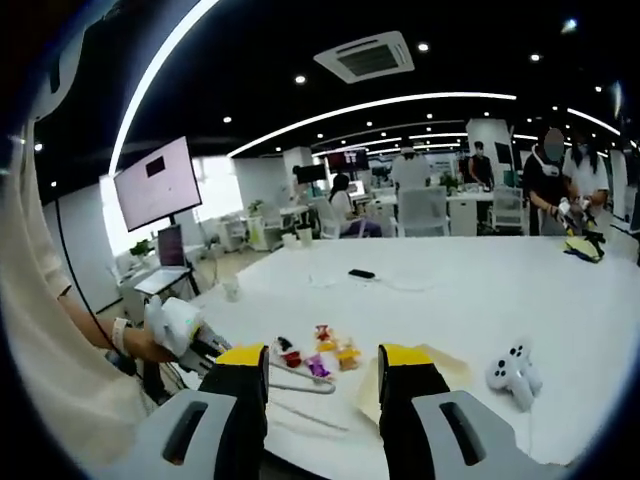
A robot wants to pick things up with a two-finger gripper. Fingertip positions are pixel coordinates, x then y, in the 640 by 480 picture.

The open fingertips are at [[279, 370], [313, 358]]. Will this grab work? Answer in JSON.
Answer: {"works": false, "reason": "slips"}

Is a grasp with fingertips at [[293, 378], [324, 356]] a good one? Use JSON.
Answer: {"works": true}

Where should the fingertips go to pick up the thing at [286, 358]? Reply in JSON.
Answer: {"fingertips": [[290, 378], [302, 352]]}

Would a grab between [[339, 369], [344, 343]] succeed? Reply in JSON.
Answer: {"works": true}

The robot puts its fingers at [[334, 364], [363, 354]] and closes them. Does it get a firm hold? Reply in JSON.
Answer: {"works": true}

